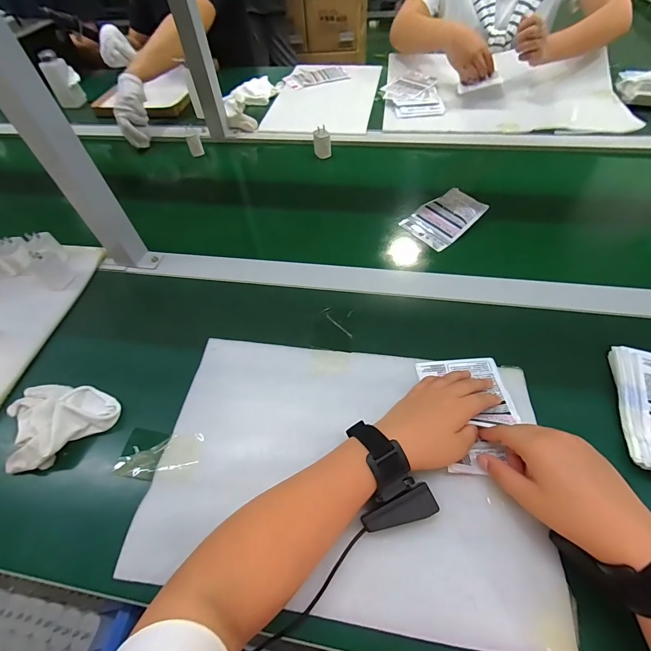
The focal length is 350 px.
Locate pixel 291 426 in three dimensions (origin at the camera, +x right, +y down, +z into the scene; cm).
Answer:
(-4.0, 11.7, 40.0)

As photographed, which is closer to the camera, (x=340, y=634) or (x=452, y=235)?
(x=340, y=634)

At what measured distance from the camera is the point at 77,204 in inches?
19.42

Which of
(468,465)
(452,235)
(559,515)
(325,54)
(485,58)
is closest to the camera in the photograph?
(559,515)

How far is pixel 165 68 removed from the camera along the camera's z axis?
804mm

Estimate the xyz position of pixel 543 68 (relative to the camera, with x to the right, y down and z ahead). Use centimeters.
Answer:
(53.6, -63.1, 84.9)

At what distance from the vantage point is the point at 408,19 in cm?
86.5

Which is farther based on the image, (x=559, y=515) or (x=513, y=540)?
(x=513, y=540)

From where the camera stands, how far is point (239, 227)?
3.268 ft

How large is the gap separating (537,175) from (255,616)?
1.676m

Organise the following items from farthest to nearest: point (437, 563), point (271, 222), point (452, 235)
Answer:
point (271, 222)
point (452, 235)
point (437, 563)

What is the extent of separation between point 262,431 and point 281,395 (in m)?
0.047

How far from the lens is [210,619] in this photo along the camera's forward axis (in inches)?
9.72

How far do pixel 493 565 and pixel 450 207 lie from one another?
0.522 meters

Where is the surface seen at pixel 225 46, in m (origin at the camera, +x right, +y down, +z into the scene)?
(-0.324, -0.900, 1.115)

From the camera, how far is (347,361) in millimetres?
444

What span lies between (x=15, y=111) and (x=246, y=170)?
60.0 cm

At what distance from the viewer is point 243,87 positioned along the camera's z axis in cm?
92.6

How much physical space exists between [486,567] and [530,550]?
0.142ft

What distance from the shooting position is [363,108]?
2.809ft

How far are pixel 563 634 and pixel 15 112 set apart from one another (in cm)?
75.1

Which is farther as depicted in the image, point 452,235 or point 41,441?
point 452,235

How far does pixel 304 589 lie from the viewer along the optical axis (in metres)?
0.310
